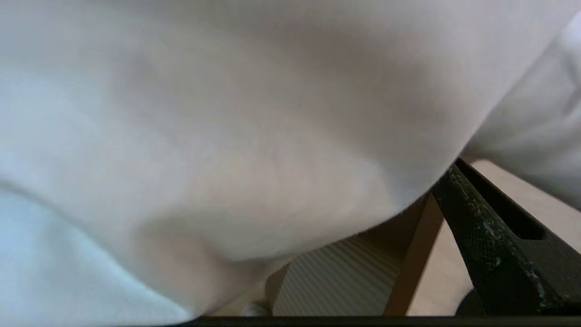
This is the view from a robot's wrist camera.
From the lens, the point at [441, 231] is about 18.0 cm away.
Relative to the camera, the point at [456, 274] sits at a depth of 18.7 cm.
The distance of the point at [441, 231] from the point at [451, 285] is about 3.8 cm.
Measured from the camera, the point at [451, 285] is 18.6 cm away.
